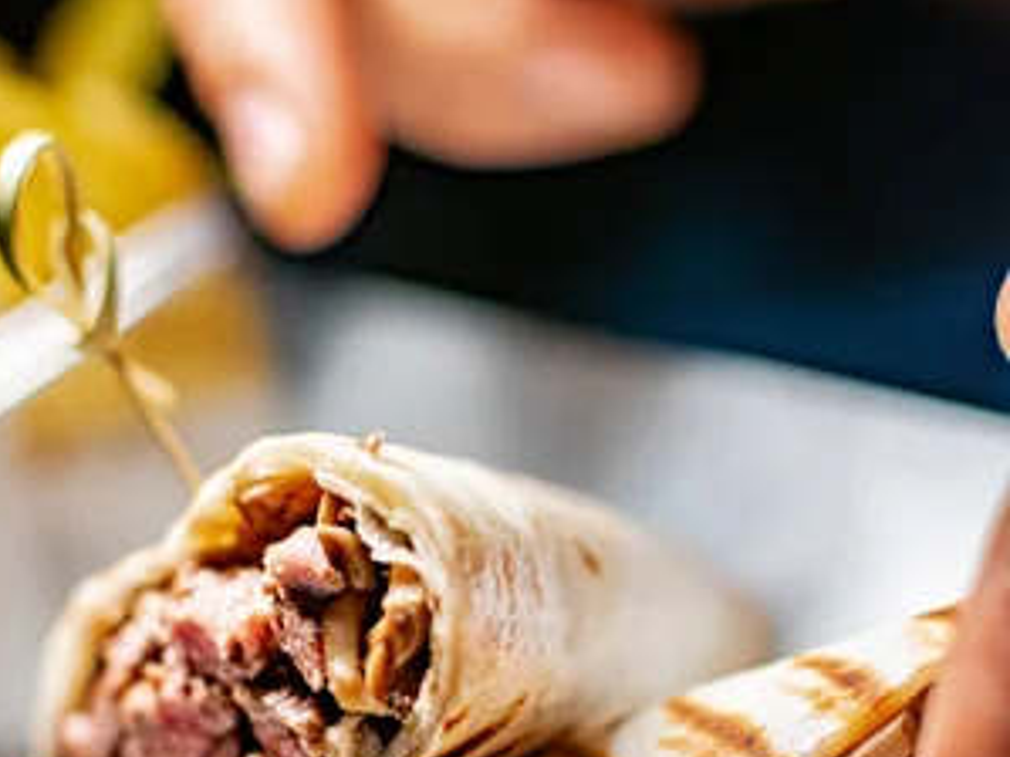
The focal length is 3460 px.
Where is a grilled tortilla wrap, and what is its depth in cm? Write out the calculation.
Pixel: (349, 660)
Opposite edges: (38, 755), (680, 559)
Span in pixels = sqrt((680 - 38)^2 + (755 - 559)^2) = 671 px
True span: about 8.5 cm
Distance = focal length * true span / span in pixels = 3460 * 8.5 / 671 = 43.8 cm
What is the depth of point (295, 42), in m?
0.47
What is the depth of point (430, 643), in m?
0.41
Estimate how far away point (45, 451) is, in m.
0.57
